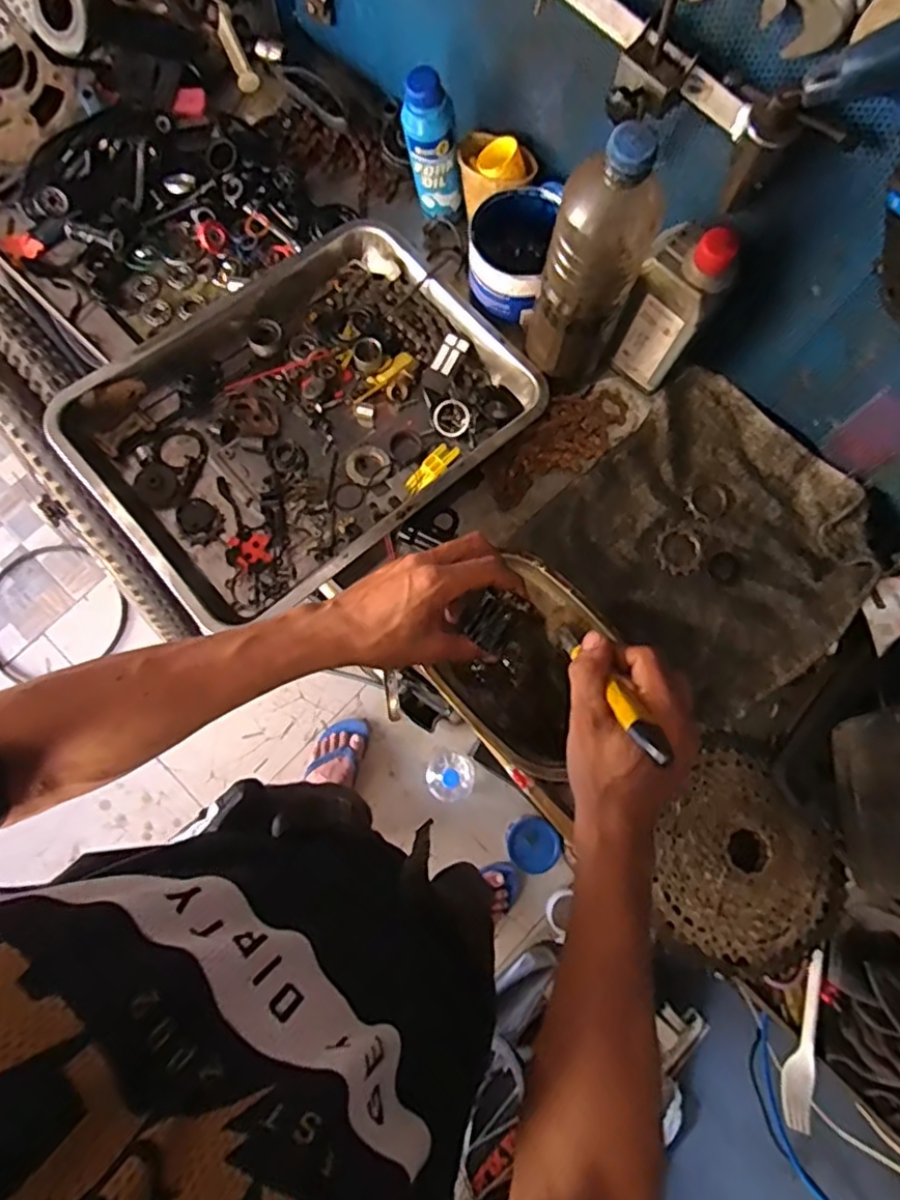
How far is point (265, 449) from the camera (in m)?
0.599
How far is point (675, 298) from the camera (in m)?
0.565
